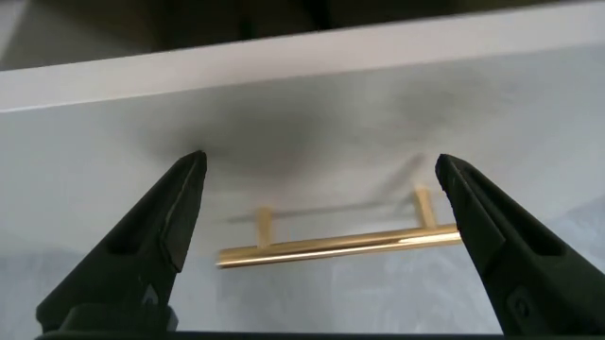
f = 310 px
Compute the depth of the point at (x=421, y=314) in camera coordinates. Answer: 48.8cm
